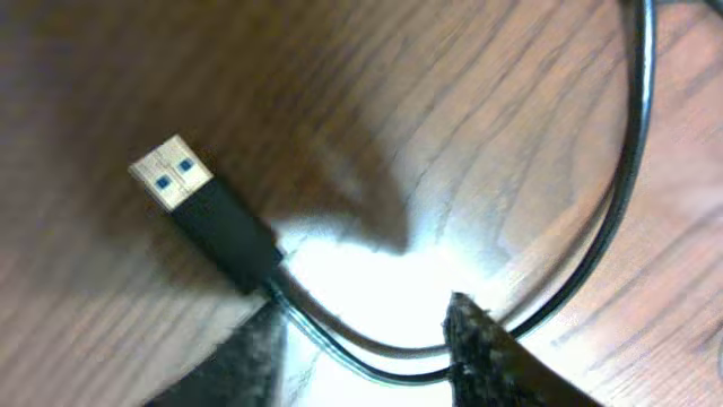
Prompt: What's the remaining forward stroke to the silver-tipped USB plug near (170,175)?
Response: 1.0 centimetres

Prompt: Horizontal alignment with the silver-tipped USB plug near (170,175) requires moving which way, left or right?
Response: left

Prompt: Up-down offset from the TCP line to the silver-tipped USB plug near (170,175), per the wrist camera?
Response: up: 4.1 centimetres

